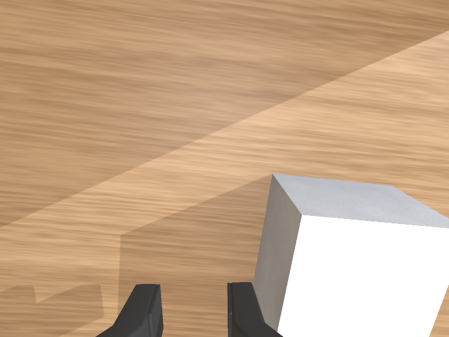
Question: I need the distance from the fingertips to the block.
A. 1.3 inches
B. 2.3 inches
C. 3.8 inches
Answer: B. 2.3 inches

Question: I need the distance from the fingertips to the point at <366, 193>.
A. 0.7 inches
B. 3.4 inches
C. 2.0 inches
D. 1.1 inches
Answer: B. 3.4 inches

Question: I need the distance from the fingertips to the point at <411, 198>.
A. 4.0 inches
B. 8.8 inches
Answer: A. 4.0 inches

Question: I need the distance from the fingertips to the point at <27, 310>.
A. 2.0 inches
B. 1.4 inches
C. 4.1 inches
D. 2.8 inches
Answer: C. 4.1 inches

